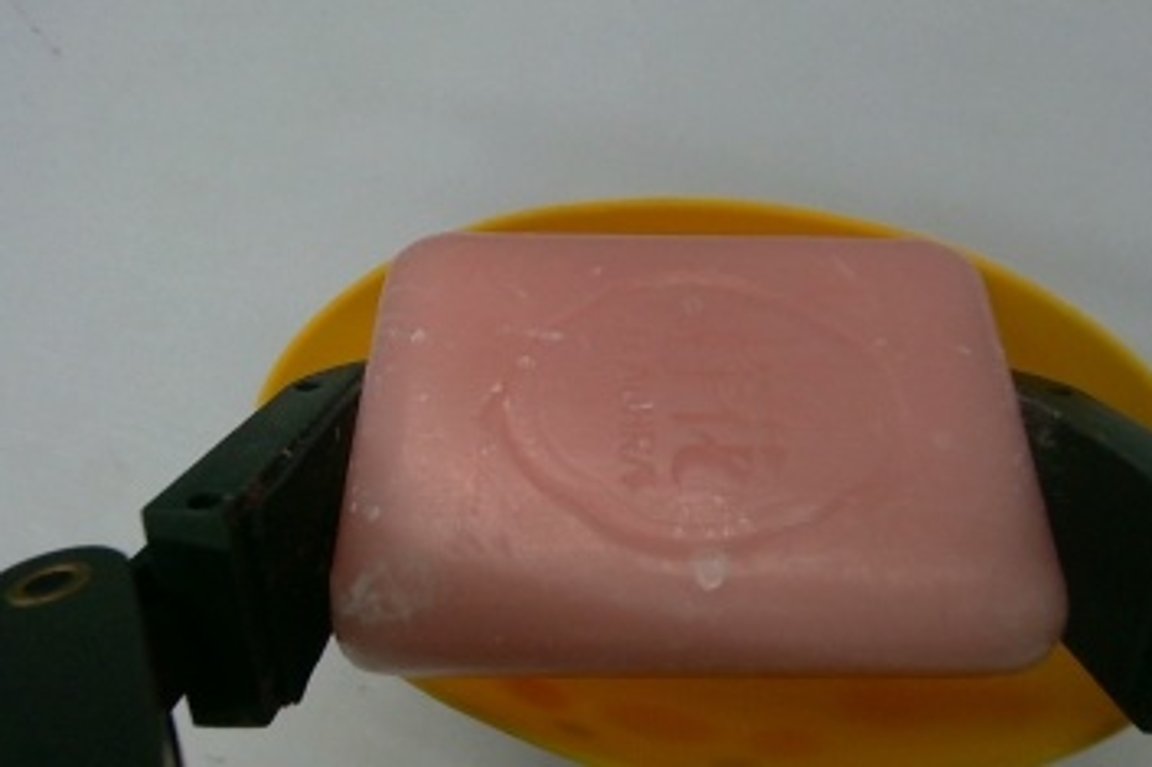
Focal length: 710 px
Input: How wide is the pink soap bar, so I know how far to open the claw? [cm]
Output: 4.8 centimeters.
Input: Check the length of the pink soap bar. [cm]
Output: 7.1 centimeters.
Input: Please tell me the depth of the pink soap bar as seen from the camera. [cm]
Output: 7.2 centimeters.
